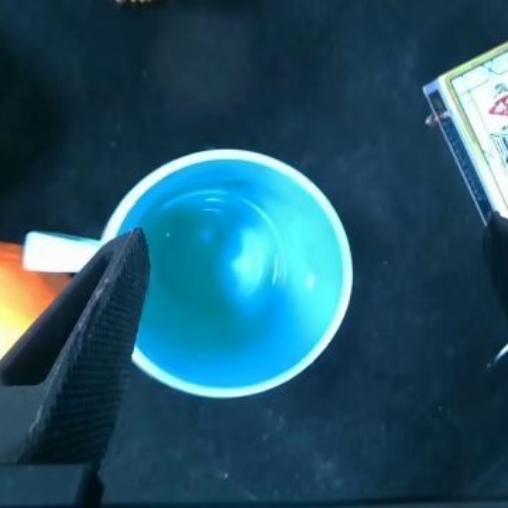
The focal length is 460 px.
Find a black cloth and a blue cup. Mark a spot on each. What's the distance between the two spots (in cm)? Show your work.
Black cloth: at (126, 86), depth ≈ 22.5 cm
Blue cup: at (249, 294), depth ≈ 22.4 cm
Offset in the image plane ≈ 11.9 cm
Depth offset = 22.5 - 22.4 = 0.1 cm
Straight-line distance = sqrt(offset in the image plane^2 + depth offset^2) = sqrt(11.9^2 + 0.1^2) = 11.9 cm
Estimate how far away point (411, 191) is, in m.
0.261
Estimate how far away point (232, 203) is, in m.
0.215
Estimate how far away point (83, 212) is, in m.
0.221
